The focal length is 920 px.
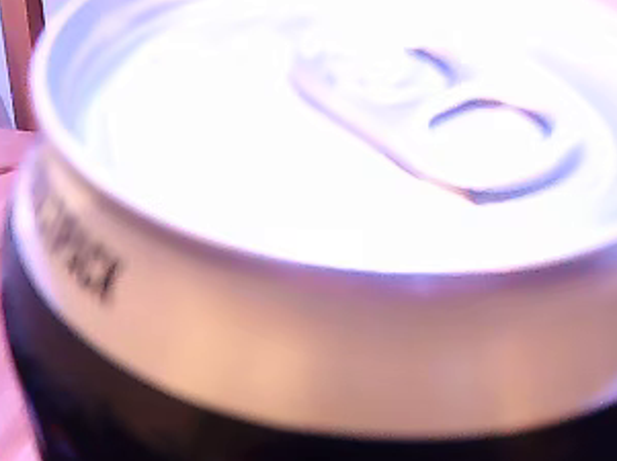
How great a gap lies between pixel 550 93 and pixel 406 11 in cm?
1.6

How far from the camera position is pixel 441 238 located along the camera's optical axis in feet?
0.205

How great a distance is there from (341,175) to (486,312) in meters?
0.014

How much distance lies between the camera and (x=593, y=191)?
6.8 cm

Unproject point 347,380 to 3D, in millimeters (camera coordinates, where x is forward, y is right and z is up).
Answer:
(62, 3, -10)

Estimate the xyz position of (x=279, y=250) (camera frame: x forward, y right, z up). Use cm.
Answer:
(6.1, -0.2, -0.1)

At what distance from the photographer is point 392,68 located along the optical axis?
0.077m

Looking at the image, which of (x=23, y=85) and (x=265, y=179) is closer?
(x=265, y=179)

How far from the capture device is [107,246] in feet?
0.215

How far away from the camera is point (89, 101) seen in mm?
72

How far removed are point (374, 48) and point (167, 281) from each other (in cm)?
2.9

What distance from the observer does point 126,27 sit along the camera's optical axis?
80 mm

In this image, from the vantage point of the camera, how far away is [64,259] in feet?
0.223

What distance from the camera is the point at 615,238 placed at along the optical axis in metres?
0.064

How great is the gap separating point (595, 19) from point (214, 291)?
0.043m

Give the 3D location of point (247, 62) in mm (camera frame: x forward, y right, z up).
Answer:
(78, -5, 14)

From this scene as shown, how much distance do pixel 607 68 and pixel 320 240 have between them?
0.032 m

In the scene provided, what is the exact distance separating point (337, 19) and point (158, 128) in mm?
21

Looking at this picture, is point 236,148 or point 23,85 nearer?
point 236,148

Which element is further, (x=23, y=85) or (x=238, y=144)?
(x=23, y=85)

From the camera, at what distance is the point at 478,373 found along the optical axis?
0.063 m
